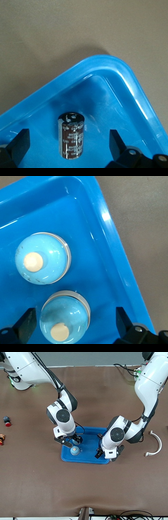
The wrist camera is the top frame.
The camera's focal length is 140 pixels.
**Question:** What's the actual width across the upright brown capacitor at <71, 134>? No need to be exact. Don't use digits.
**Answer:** Three centimetres.

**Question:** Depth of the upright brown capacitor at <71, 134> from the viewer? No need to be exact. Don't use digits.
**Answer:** Fourteen centimetres.

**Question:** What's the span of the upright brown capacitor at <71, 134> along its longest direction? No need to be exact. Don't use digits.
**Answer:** Five centimetres.

